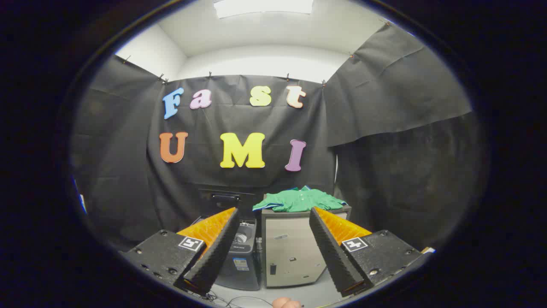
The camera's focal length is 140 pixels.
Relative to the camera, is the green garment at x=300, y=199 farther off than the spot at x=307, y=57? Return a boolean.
False
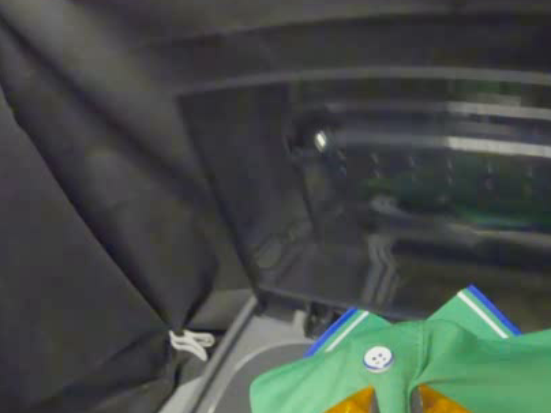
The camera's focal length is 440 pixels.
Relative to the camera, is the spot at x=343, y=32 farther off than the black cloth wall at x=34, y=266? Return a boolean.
False
